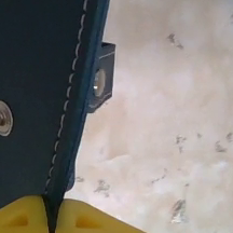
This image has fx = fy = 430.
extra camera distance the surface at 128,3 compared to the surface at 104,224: 11.4 centimetres
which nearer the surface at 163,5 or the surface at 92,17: The surface at 92,17
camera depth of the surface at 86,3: 9.0 centimetres
